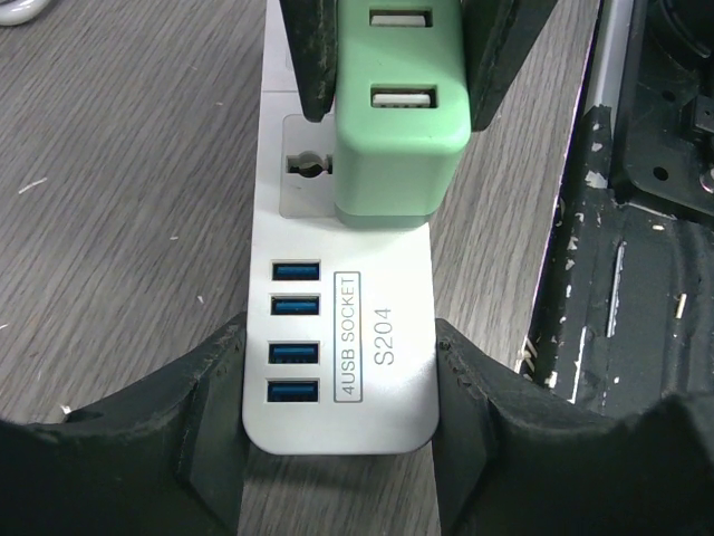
viewer distance to the black base rail @ (678,280) (centimetres): 18.1
the spot at (158,142) distance to camera (centimetres): 17.1
estimated depth of the white socket strip @ (377,369) (centimetres): 11.9
camera-nearest of the spot at (296,143) and the green two-port plug @ (394,144): green two-port plug @ (394,144)
the spot at (109,216) depth value (centimetres): 15.9
depth at the spot at (629,280) (centimetres): 17.9
